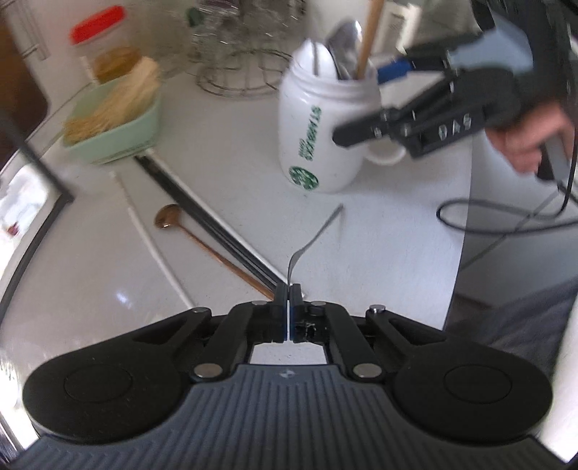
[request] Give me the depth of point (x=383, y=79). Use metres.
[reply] 0.221 m.
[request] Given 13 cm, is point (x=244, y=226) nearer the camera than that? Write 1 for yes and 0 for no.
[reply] 0
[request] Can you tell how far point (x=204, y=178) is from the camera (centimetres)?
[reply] 27.7 cm.
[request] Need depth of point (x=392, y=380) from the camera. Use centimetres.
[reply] 5.5 cm.
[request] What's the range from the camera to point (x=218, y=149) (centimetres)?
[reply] 29.7 cm.
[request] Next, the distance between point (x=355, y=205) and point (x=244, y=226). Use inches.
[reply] 4.4 in.
